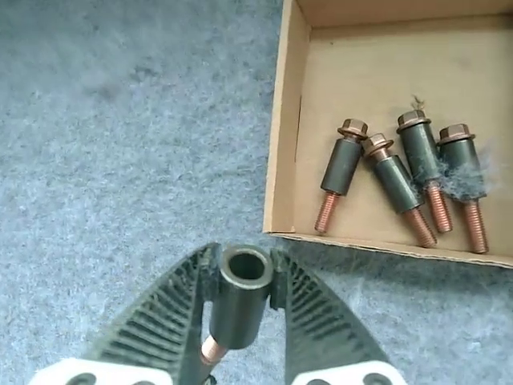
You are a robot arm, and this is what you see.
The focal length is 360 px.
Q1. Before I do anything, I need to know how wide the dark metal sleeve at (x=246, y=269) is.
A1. 1.5 centimeters

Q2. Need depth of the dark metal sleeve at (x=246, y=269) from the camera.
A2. 11.7 centimeters

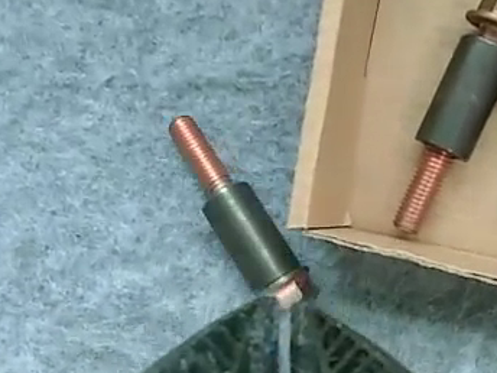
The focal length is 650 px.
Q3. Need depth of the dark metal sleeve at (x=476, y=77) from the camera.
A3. 18.9 centimeters

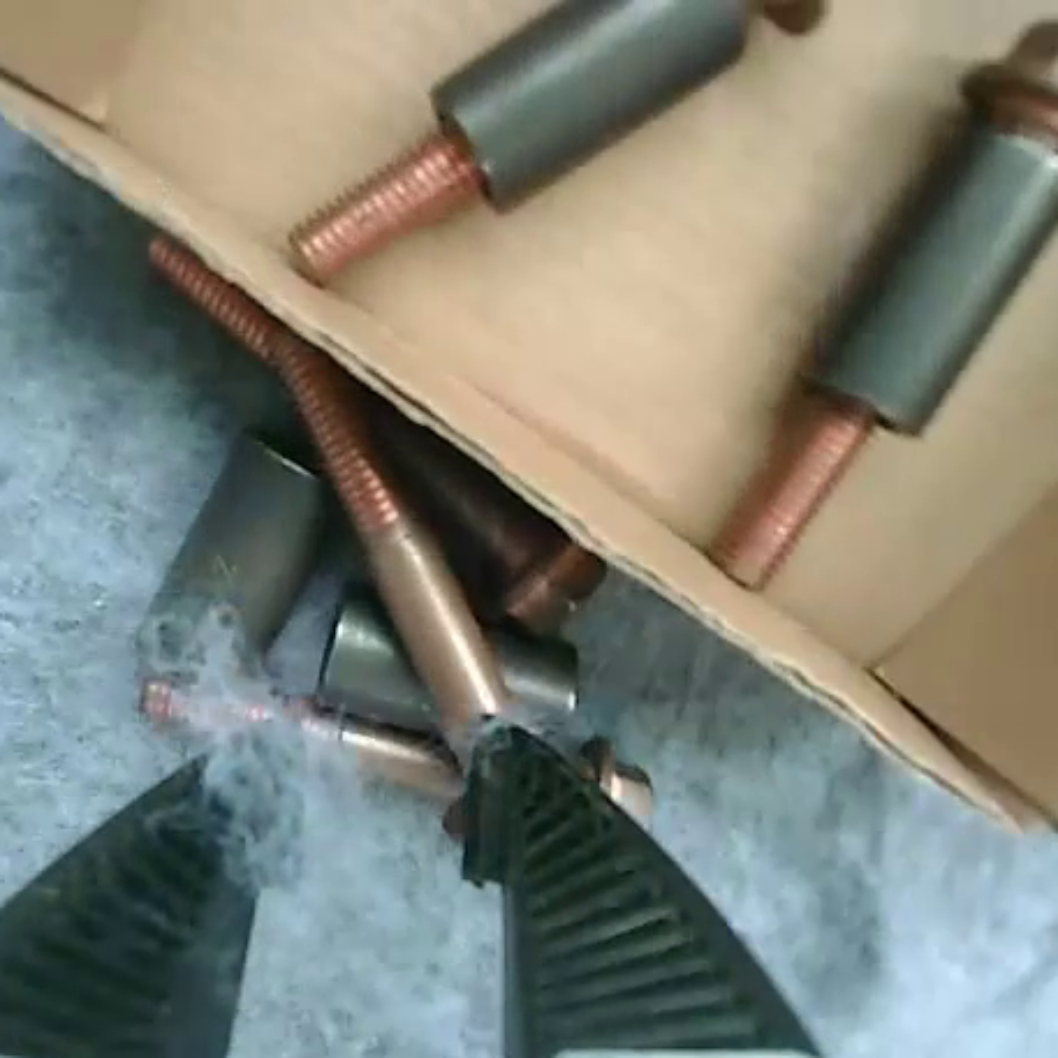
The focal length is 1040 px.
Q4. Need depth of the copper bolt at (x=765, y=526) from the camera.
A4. 14.0 centimeters

